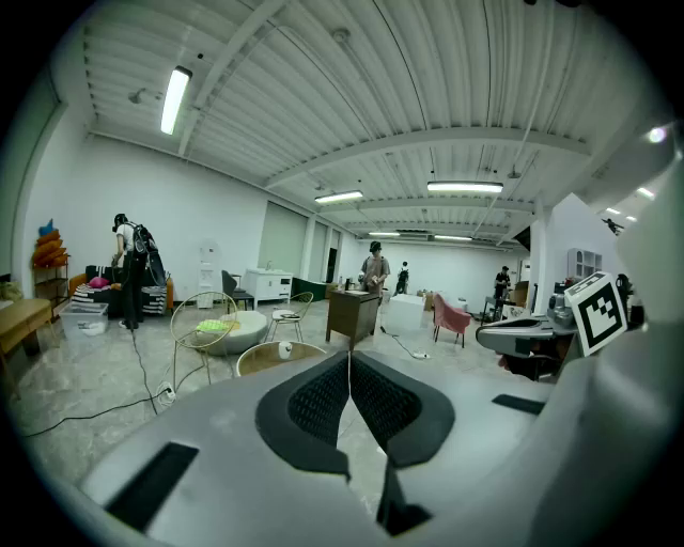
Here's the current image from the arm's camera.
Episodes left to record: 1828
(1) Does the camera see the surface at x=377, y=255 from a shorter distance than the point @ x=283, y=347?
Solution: No.
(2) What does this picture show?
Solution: It shows a wide fisheye view of a large white room with several people standing among scattered furniture, seen from behind a gripper.
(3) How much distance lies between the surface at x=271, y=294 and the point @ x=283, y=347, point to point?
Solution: 9.4 feet.
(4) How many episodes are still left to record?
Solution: 1828 episodes
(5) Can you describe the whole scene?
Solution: A large room with white walls, a ribbed white ceiling and long bright lights holds chairs, tables and other furniture spread over a grey floor. Several people are standing at different spots, including one on the left with a dark backpack. A grey gripper with black textured fingers fills the foreground, and a black-and-white square marker is on the right.
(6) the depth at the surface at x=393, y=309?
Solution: 10.6 feet.
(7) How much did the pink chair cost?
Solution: The photo can't show what the chair cost.
